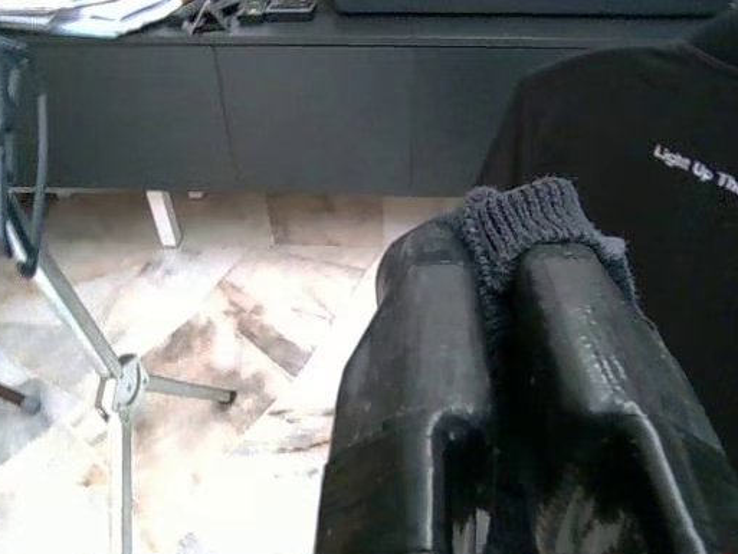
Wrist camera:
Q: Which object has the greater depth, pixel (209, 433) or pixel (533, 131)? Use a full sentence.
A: Ranking pixel (209, 433) and pixel (533, 131) by depth, the farther comes out as pixel (209, 433).
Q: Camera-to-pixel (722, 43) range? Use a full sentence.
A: Judging by eye, pixel (722, 43) is 36.0 centimetres from the camera.
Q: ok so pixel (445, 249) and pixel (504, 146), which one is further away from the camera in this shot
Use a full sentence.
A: Of pixel (445, 249) and pixel (504, 146), the one sitting further away is pixel (504, 146).
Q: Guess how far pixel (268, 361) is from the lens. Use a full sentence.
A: Measured from the camera, pixel (268, 361) is 120.4 centimetres away.
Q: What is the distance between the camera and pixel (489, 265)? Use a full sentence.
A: Pixel (489, 265) sits 7.7 centimetres from the camera.
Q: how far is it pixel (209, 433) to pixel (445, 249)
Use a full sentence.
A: From pixel (209, 433) to pixel (445, 249) it is 107.4 centimetres.
